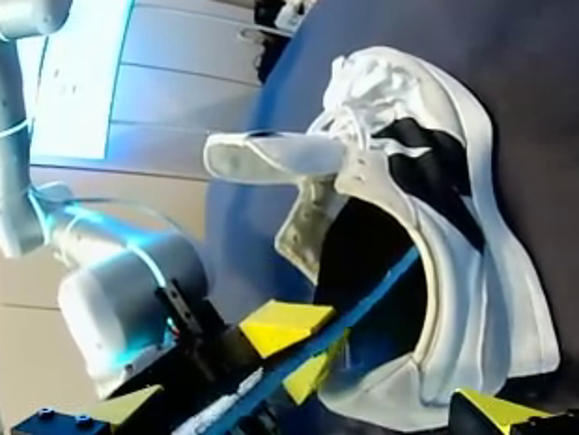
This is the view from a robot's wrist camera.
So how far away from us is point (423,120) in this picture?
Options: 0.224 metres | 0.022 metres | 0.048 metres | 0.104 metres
0.224 metres
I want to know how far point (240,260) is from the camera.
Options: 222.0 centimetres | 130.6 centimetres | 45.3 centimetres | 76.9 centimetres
76.9 centimetres
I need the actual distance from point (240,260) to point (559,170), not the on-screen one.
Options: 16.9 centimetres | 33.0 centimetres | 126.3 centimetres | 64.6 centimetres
64.6 centimetres
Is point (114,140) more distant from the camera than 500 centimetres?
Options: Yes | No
No
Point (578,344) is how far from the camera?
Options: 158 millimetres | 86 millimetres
158 millimetres
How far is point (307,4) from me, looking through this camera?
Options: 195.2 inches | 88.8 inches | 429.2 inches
88.8 inches
